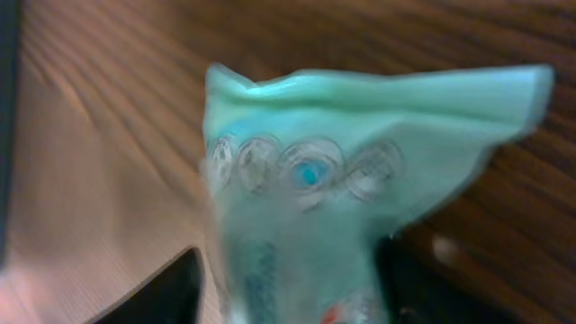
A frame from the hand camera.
Based on this photo, what's the distance between the spot at (87, 232) and the spot at (557, 220)?
A. 114.8 centimeters B. 24.7 centimeters C. 11.5 centimeters D. 53.2 centimeters
Answer: B
what depth is the spot at (199, 105) at
A. 26.8 centimeters B. 13.0 centimeters C. 114.0 centimeters D. 55.3 centimeters
Answer: B
What's the depth of the spot at (132, 283) in this frame?
A. 8.7 centimeters B. 18.3 centimeters C. 38.5 centimeters
Answer: B
distance from camera to the spot at (557, 220)?
A. 7.3 centimeters B. 3.7 centimeters
Answer: A
depth check: the spot at (449, 40) vs the spot at (71, 74), which is farther
A. the spot at (449, 40) B. the spot at (71, 74)
Answer: B
Can you tell how far the spot at (87, 232) is from the camera?
A. 20.3 centimeters B. 39.4 centimeters
Answer: A
